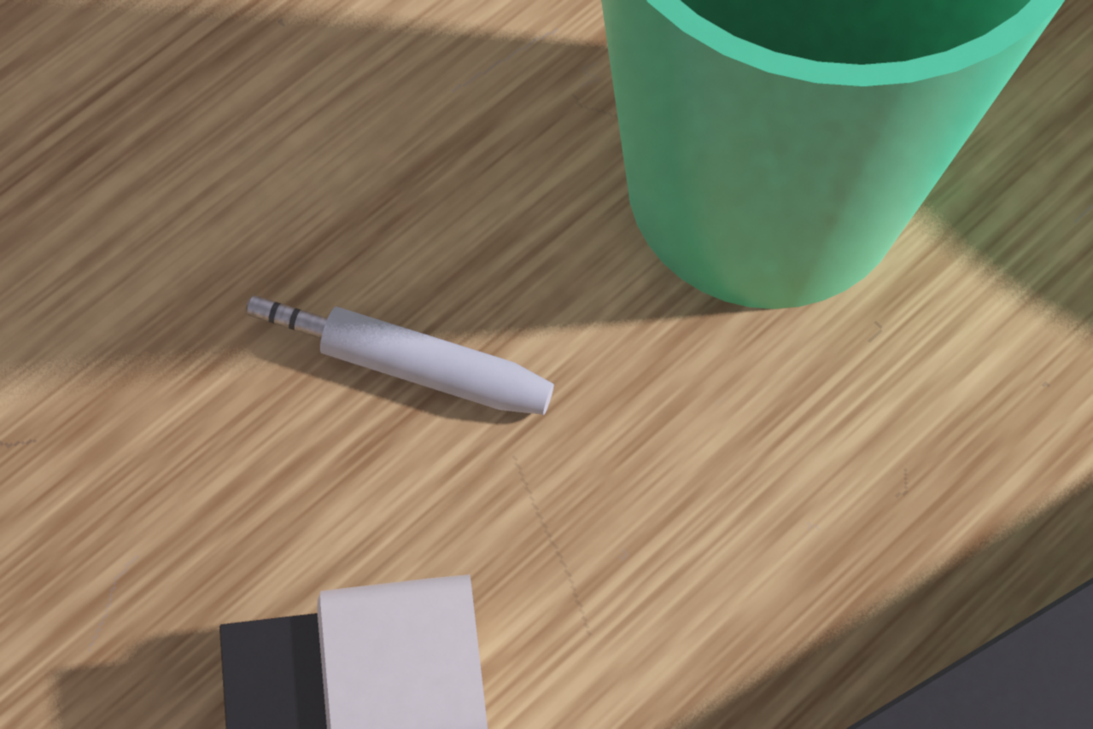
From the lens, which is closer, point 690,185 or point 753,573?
point 690,185

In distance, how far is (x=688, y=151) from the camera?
0.925 ft

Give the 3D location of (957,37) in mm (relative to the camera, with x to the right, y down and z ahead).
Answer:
(62, -50, 306)

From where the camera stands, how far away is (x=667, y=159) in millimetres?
291

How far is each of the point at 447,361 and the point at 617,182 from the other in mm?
46

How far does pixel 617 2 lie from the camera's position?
263mm

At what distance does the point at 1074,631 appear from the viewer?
0.929ft

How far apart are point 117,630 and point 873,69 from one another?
146 mm

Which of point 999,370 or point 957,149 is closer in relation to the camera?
point 957,149

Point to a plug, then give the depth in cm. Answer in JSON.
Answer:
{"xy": [414, 357], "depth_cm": 32.0}

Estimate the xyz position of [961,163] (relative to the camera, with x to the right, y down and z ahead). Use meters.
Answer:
(0.070, -0.034, 0.343)

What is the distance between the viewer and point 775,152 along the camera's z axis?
0.882ft

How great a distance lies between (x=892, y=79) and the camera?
9.68 inches

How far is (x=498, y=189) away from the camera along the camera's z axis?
340 mm

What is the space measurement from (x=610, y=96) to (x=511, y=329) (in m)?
0.047

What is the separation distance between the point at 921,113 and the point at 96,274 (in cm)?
14.5

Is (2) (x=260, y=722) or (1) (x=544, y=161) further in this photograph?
(1) (x=544, y=161)

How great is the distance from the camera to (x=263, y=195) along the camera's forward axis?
0.339 metres
